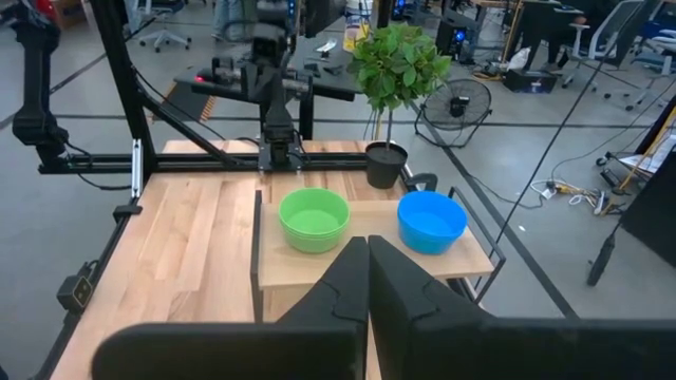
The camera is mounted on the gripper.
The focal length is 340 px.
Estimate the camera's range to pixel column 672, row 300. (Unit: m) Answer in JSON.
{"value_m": 1.792}
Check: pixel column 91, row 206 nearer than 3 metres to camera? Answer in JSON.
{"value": true}
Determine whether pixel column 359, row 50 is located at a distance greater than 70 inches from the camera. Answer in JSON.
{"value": false}
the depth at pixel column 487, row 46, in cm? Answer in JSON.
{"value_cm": 506.6}
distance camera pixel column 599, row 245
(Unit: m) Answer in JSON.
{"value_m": 2.087}
